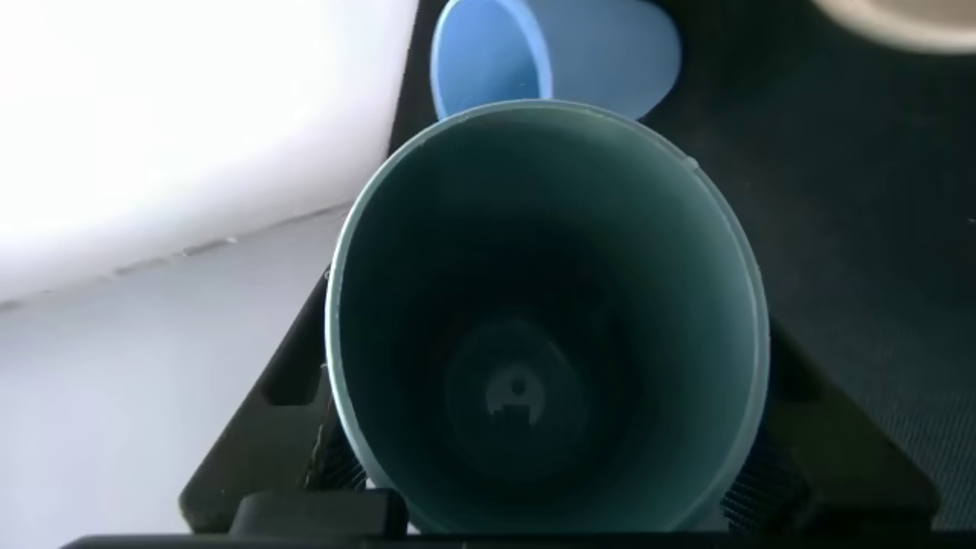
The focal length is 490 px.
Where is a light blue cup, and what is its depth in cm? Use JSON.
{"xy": [587, 52], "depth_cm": 18.6}
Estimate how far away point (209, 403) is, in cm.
49.6
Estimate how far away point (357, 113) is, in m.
0.48
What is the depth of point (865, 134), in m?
0.19
